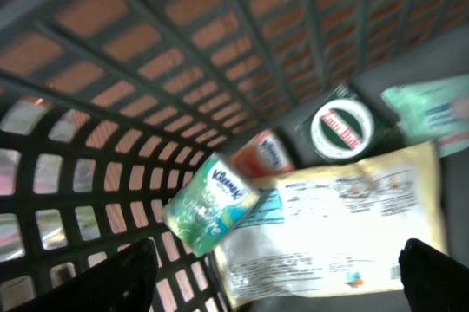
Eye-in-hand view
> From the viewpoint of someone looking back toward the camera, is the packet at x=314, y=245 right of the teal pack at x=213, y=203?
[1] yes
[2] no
[2] no
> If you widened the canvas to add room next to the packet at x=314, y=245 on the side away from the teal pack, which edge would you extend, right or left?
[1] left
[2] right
[2] right
